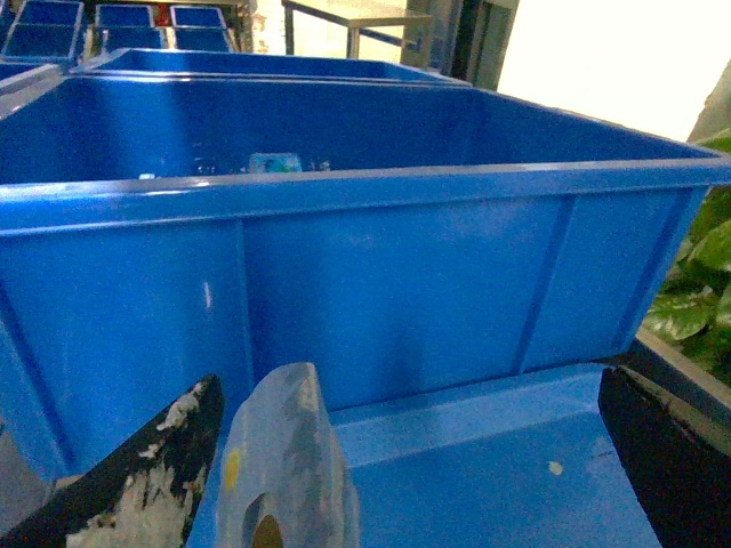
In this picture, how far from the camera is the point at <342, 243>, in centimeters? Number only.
22.6
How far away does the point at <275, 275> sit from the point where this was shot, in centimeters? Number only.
22.3
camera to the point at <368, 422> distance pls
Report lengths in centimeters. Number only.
28.6
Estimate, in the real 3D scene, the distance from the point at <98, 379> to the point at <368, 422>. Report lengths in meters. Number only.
0.151
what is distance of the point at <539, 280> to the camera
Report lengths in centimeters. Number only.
29.0
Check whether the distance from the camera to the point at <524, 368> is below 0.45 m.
Yep.
